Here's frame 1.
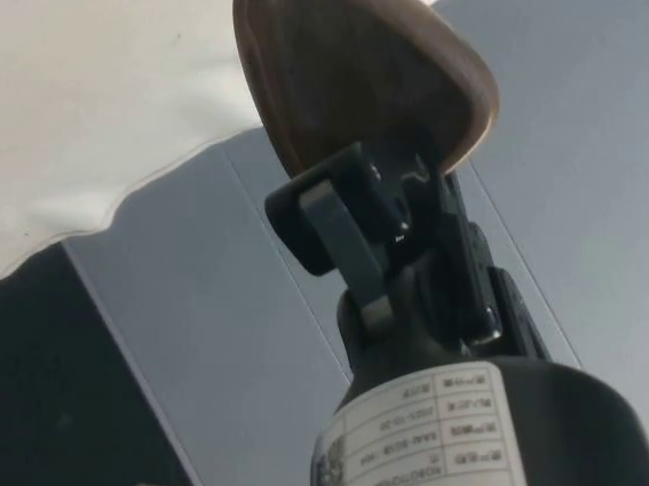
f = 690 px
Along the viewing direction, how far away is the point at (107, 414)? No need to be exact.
1.4 m.
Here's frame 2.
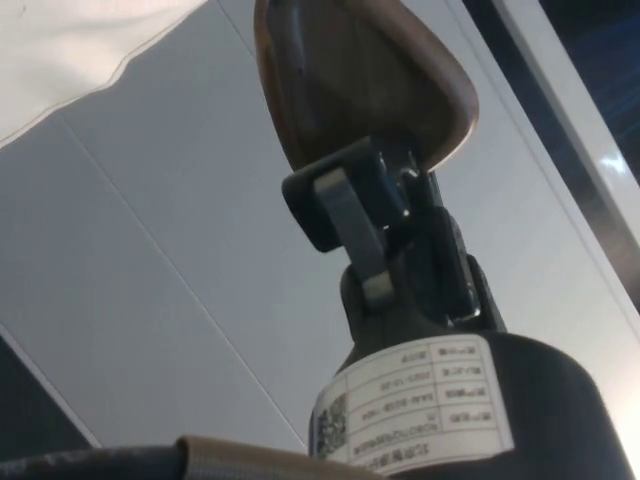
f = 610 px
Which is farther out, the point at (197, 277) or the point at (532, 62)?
The point at (532, 62).
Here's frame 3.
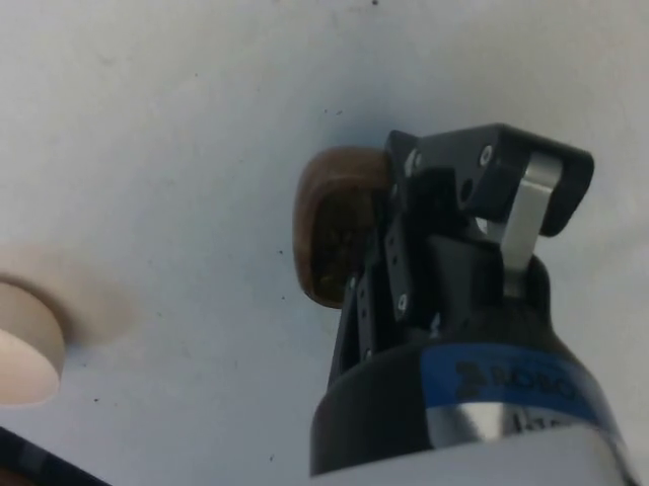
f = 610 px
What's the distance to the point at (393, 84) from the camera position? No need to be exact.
0.3 m.
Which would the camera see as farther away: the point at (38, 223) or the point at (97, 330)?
The point at (97, 330).
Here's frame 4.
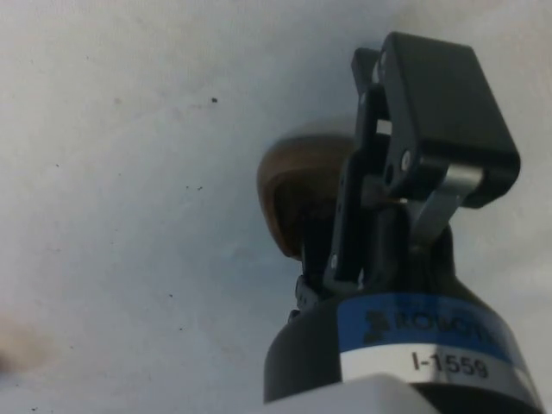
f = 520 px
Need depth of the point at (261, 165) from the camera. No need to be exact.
0.3 m.
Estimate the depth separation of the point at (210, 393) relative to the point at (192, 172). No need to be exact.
0.2 m.
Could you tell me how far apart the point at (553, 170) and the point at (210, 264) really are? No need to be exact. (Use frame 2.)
0.7 m.
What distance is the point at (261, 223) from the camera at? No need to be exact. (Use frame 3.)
0.4 m.
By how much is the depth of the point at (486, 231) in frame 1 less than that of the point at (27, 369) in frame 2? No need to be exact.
0.2 m.
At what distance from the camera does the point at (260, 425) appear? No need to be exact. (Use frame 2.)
1.4 m.
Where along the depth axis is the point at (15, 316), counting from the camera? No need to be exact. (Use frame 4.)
0.4 m.
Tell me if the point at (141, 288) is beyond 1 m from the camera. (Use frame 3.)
Nope.
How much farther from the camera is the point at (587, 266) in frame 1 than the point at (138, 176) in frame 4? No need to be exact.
0.9 m.
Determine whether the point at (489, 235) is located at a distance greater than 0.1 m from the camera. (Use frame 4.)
Yep.
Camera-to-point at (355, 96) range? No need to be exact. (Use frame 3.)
0.3 m.
